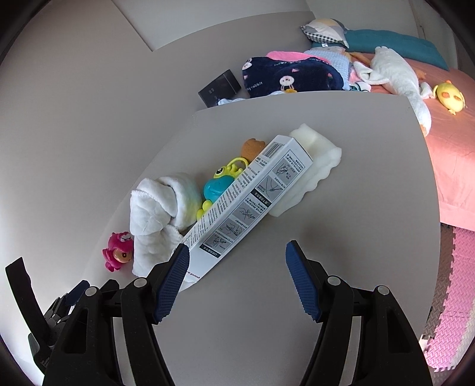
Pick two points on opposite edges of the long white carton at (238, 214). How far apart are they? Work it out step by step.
Real size ≈ 3.5 cm
Edges: (219, 197), (252, 228)
Apparent size = √((252 − 219)² + (228 − 197)²) = 45 px
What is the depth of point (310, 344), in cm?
8.7
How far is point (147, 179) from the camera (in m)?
0.152
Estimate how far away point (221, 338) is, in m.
0.116
